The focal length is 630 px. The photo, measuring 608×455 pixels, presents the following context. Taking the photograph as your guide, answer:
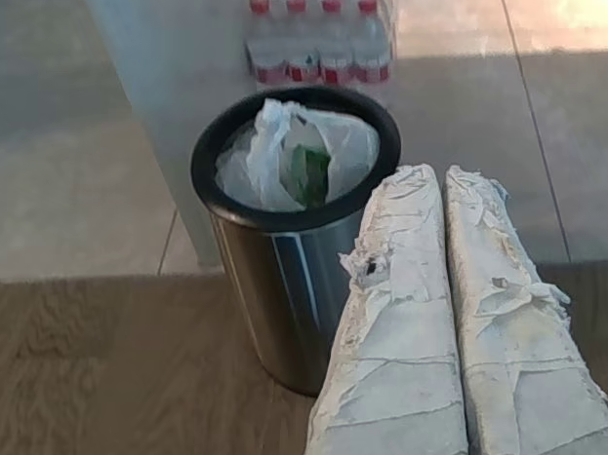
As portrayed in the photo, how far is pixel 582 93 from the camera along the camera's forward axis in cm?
114.6

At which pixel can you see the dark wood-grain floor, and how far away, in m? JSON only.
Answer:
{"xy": [1, 398], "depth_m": 0.889}

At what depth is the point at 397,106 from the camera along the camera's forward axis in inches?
46.71

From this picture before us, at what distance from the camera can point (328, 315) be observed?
2.217 ft

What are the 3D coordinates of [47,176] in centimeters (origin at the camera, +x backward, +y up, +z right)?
(-117.8, 8.9, -44.9)

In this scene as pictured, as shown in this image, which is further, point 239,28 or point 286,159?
point 239,28

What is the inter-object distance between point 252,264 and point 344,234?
0.320ft

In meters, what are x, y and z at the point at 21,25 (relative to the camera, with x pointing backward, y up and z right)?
(-1.561, 0.473, -0.654)

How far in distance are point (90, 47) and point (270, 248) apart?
1.06 metres

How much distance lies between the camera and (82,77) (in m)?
1.38

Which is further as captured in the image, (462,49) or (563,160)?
(462,49)

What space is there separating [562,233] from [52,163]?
0.90 metres

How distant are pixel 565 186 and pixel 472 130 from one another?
205 millimetres

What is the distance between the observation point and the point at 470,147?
3.556ft

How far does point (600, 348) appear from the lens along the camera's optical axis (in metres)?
0.80

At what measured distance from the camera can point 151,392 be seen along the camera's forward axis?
0.86 meters

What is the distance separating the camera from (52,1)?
1.63 meters

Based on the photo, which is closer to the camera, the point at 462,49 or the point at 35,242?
the point at 35,242
